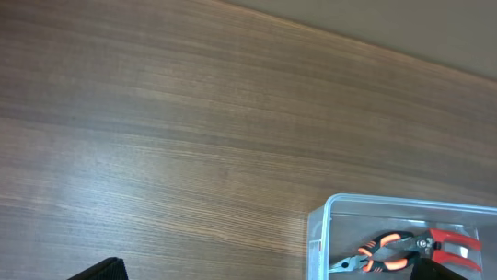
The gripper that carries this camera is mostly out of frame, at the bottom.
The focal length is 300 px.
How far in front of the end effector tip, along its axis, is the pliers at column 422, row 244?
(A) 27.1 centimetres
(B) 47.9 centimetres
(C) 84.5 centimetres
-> (A)
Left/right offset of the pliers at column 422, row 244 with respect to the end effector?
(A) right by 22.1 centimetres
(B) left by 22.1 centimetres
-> (A)
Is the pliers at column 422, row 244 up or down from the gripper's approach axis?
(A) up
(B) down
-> (B)
